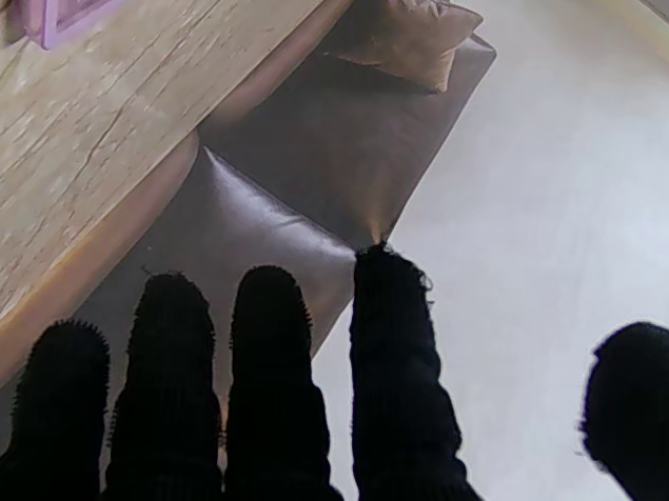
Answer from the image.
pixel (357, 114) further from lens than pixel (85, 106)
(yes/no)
Yes.
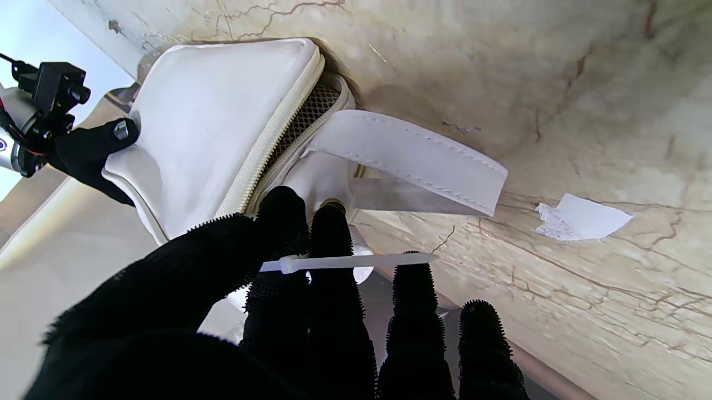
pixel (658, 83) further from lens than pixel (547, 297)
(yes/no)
No.
